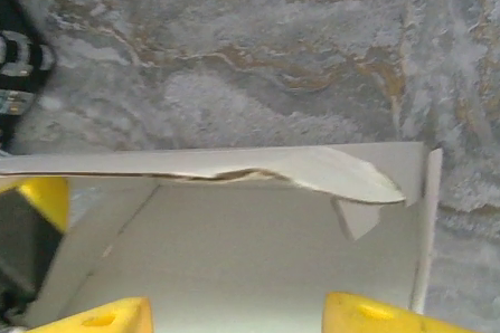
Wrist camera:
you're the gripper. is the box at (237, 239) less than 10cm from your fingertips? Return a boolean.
False

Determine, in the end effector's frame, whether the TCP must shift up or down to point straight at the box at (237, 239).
Down

